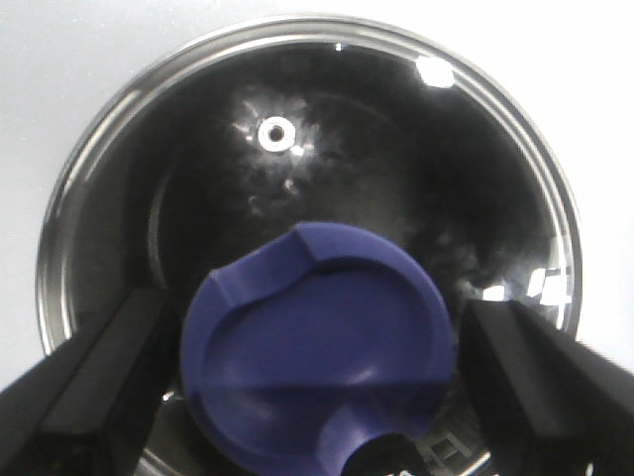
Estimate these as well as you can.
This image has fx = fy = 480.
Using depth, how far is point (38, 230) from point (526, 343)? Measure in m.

0.234 m

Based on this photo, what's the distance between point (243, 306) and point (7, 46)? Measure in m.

0.206 m

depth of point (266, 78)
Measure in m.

0.180 m

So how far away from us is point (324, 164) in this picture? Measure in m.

0.238 m

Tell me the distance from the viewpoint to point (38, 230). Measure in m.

0.243 m

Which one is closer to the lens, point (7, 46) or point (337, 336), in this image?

point (337, 336)

